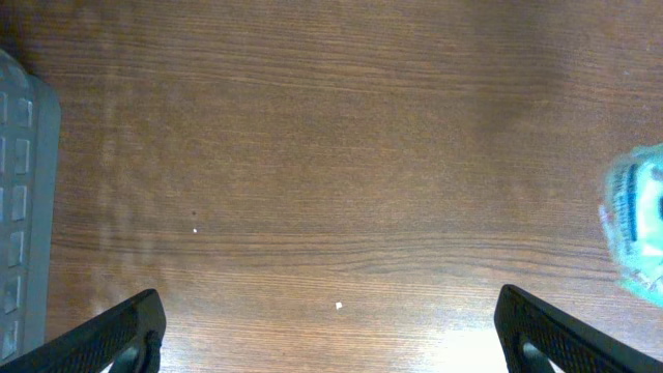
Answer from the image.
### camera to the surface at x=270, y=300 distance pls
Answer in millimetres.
319

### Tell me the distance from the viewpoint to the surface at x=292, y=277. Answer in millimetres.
319

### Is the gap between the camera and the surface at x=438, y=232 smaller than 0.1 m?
No

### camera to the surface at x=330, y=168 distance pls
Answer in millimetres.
318

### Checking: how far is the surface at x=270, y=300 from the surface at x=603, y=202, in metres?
0.335

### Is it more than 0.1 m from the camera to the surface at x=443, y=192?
Yes

